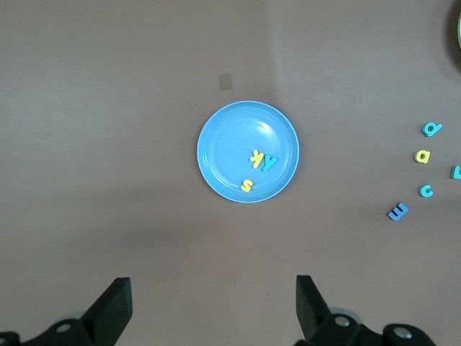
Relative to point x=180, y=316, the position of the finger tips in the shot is higher.
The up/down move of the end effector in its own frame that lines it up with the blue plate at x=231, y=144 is 4 inches up.
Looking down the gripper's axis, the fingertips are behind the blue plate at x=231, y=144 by 16 inches.
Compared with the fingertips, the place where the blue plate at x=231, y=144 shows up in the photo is higher.
